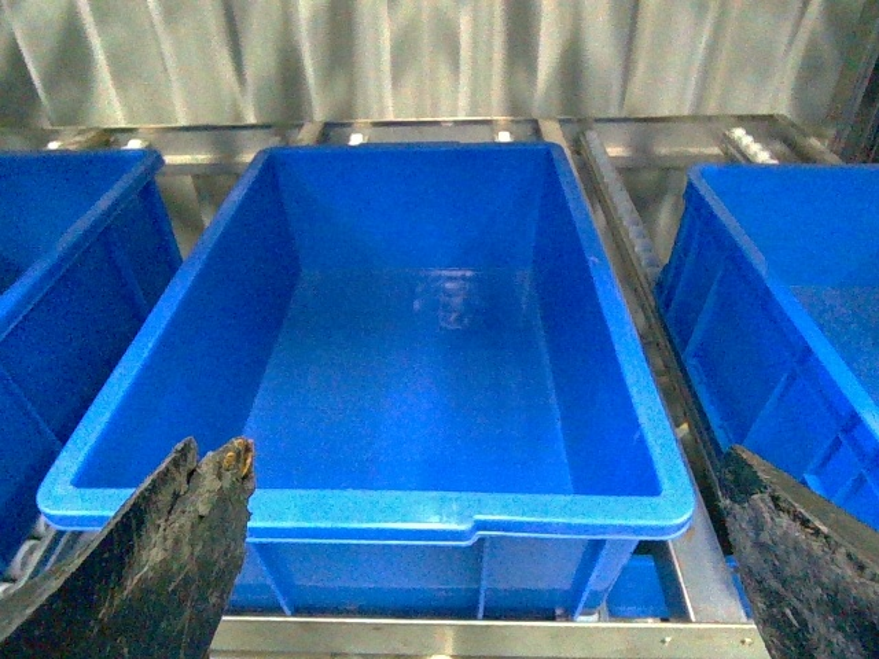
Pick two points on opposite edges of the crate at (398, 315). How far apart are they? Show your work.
Physical size ~ 35.5 cm
Opposite edges: (110, 380), (651, 380)
Apparent size = 651 - 110 = 541 px
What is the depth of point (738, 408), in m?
0.477
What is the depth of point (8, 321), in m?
0.412
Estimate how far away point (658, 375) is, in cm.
56.0
